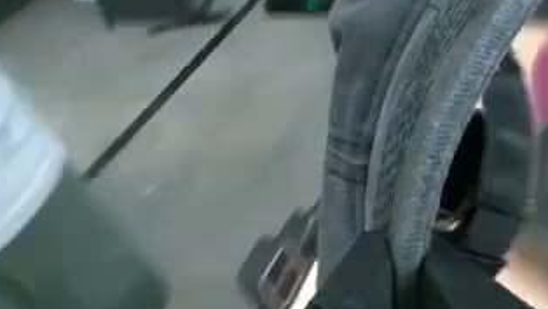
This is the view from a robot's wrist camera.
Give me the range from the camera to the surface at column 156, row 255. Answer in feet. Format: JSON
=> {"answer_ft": 6}
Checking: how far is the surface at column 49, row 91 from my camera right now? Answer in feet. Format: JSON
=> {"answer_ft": 10}
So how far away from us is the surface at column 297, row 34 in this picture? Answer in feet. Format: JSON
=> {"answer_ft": 9}
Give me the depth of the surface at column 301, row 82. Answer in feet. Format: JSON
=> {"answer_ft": 8}
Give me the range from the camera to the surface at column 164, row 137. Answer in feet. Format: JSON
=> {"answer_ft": 8}
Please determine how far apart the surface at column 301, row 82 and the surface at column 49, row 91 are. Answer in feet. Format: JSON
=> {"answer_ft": 4}
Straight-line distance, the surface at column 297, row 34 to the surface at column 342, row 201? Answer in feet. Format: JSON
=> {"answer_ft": 8}
